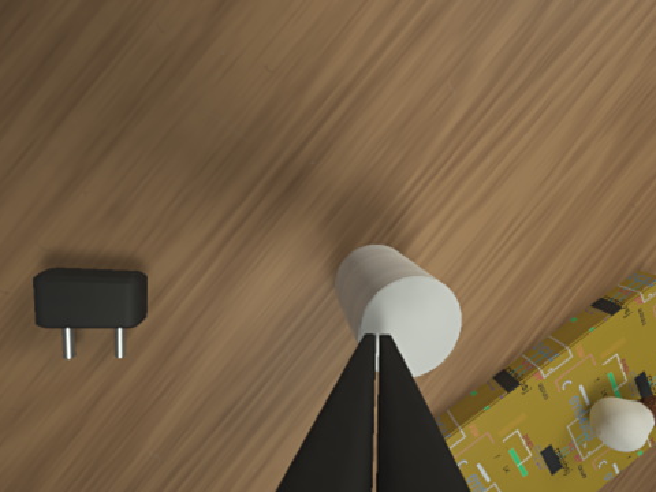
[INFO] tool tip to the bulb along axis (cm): 4.9
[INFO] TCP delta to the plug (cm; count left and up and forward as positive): (11.8, 0.4, 1.7)
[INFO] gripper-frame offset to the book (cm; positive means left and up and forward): (-11.8, -9.3, 6.7)
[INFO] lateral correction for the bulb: right
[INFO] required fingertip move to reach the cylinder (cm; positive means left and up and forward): (-0.8, 0.9, 0.9)
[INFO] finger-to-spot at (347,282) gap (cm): 4.0
